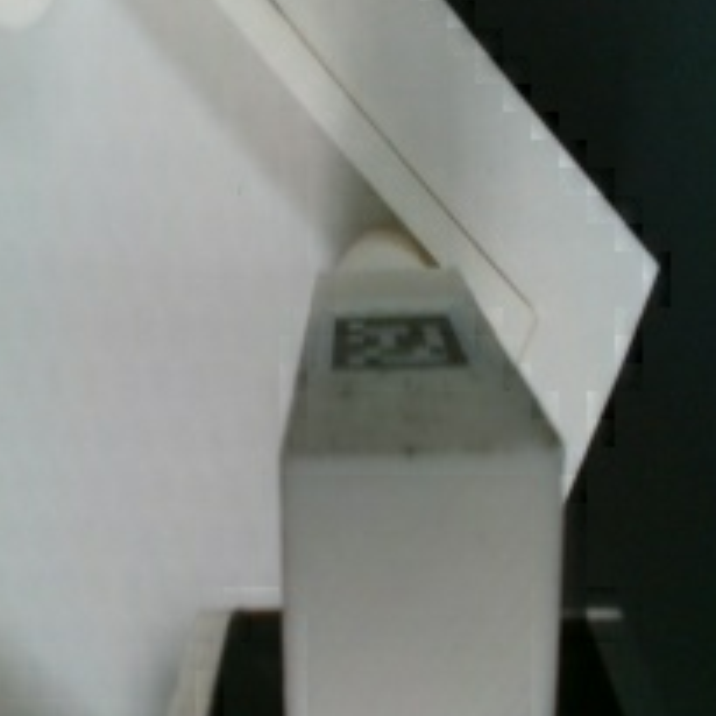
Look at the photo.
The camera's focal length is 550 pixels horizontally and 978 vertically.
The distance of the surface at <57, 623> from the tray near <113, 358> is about 4.9 centimeters.
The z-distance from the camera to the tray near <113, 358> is 15.3 centimeters.
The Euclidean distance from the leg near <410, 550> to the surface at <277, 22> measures 8.0 centimeters.
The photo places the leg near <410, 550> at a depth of 6.4 centimeters.
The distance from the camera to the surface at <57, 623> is 16.4 centimeters.
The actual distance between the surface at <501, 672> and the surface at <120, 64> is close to 12.7 centimeters.
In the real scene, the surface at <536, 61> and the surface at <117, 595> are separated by 14.5 centimeters, point to point.
